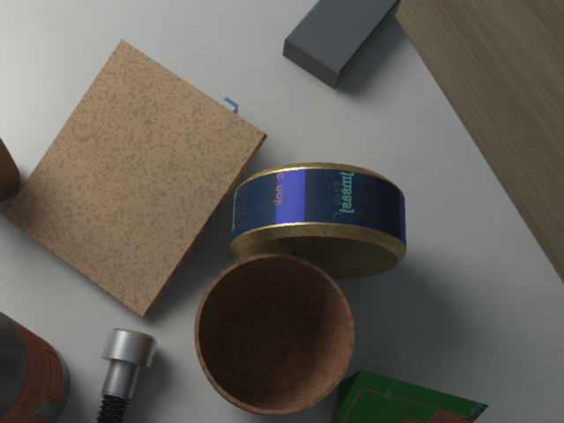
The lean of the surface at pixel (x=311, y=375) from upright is 20 deg.
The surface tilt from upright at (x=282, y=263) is 2 deg.
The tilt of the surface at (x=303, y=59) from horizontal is 90 deg.
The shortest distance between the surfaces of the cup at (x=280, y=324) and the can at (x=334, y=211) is 0.003 metres.
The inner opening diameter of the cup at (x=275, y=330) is 0.067 metres.
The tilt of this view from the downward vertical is 21 deg.
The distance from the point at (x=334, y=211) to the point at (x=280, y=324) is 0.088 metres.
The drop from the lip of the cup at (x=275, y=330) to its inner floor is 0.056 metres.
